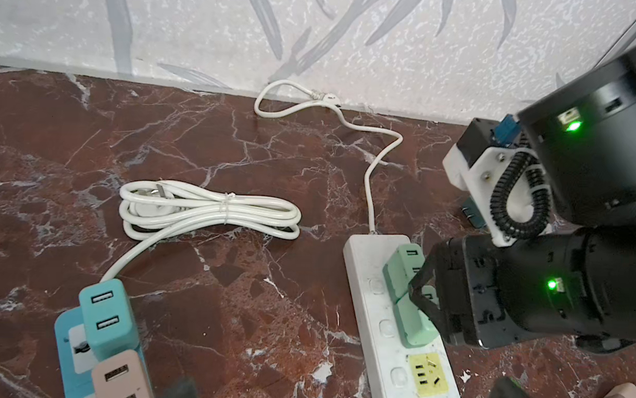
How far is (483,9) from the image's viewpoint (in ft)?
1.732

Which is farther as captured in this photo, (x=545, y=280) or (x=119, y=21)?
(x=119, y=21)

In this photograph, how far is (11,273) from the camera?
321 mm

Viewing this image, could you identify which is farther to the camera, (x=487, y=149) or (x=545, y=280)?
(x=487, y=149)

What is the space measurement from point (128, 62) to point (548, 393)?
66.3 cm

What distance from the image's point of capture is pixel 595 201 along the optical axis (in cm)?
14.2

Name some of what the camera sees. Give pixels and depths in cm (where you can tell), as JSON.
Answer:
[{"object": "blue power strip", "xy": [73, 375], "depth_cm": 26.3}, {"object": "coiled white cord", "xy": [213, 212]}]

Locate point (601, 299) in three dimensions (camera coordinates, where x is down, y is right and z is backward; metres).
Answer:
(0.046, 0.138, -0.160)

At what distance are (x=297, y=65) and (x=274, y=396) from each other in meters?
0.429

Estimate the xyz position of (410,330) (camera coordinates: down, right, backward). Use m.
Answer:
(0.115, 0.087, -0.322)

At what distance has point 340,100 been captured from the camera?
60.9 centimetres

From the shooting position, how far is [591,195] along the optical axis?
5.61 inches

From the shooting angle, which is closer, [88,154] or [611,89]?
[611,89]

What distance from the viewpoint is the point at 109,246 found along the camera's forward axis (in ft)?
1.162

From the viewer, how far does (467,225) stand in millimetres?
499

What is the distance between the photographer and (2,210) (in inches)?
13.75

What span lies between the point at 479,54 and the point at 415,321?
477 millimetres

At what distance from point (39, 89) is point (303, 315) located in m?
0.398
